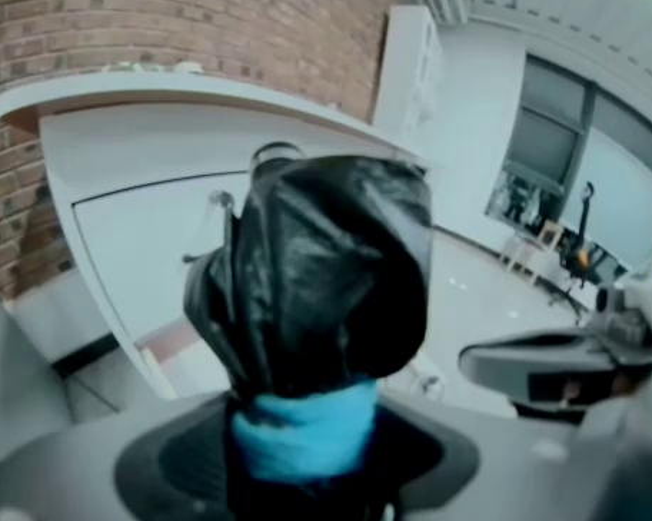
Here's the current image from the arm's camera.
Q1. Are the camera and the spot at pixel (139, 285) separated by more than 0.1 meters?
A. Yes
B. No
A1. A

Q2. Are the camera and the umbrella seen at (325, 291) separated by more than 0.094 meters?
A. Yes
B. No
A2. B

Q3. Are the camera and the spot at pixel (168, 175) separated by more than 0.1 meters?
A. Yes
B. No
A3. A

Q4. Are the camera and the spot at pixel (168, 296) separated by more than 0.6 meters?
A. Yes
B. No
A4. B

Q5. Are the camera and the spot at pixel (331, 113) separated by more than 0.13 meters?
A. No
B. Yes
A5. B

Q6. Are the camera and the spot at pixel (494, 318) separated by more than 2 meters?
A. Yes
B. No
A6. B

